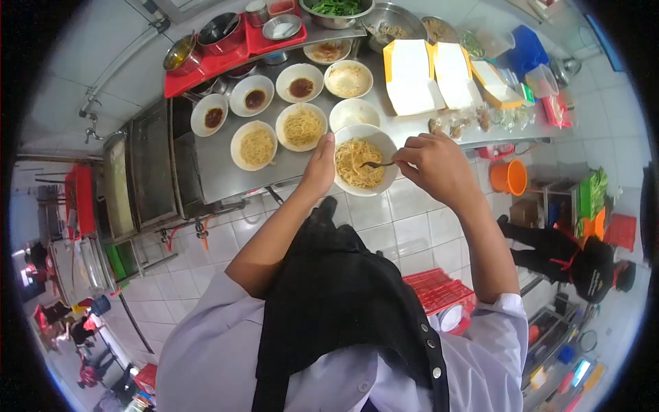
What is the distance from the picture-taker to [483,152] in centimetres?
146.7

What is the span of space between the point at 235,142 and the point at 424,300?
1.338 m

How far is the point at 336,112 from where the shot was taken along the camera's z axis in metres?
0.617

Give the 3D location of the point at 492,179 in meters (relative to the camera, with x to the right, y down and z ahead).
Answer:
(1.452, -0.321, 1.523)

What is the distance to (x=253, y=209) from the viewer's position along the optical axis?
1.558 m

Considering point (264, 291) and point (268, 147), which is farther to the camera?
point (268, 147)

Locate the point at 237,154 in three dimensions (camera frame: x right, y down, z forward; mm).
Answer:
(-310, -190, 608)

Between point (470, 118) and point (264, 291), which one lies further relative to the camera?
point (470, 118)

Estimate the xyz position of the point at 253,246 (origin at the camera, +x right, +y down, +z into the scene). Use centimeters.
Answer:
(-15.7, 6.3, 38.7)

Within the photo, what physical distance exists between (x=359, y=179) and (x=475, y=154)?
64.58 inches

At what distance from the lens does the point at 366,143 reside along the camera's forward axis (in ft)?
1.469

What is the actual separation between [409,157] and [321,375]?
318mm

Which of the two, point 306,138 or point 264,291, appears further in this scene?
point 306,138

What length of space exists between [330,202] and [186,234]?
51.35 inches

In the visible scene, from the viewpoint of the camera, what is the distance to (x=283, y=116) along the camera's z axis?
1.927ft

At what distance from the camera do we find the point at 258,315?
0.798ft

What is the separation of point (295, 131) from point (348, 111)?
0.607 feet

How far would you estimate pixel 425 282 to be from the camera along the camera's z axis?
1371 mm

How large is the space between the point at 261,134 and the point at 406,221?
1280 millimetres

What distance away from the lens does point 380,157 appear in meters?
0.443

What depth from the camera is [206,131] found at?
1.923 ft
